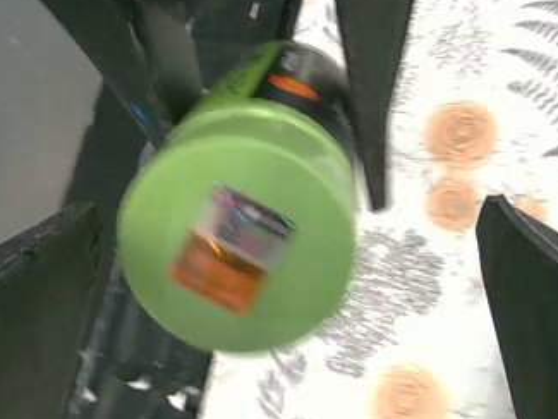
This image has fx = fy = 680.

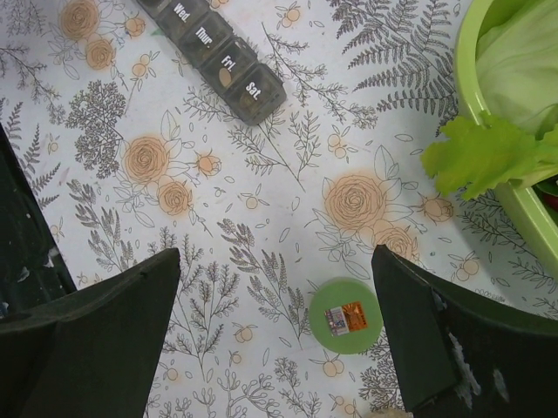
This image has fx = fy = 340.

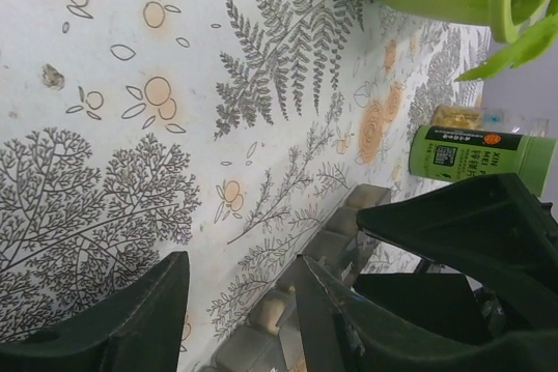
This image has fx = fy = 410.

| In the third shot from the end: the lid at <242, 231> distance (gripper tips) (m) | 0.016 |
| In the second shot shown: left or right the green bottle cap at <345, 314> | right |
